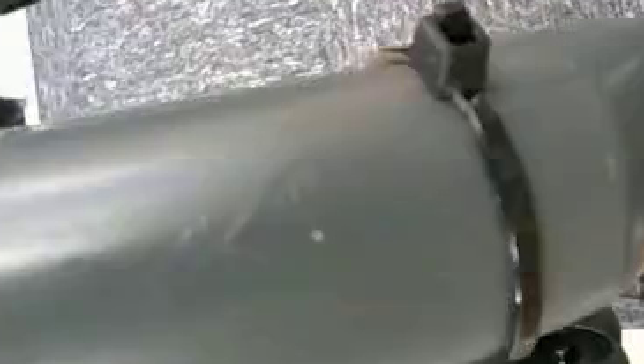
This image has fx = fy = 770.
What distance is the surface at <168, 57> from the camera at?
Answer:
101.5 centimeters
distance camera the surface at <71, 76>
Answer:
117.3 centimeters
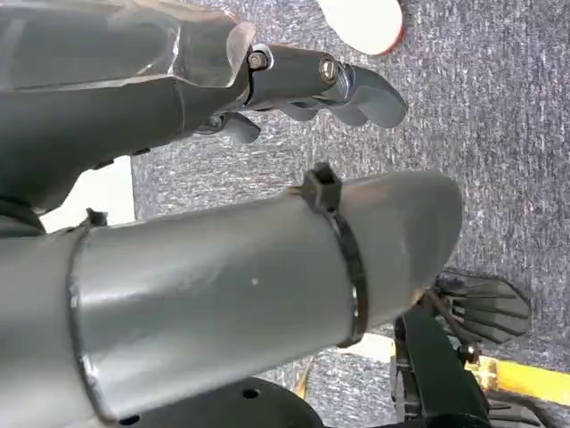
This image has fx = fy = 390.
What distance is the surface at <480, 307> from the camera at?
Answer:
54.7 centimeters
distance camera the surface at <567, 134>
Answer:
47.8 centimeters
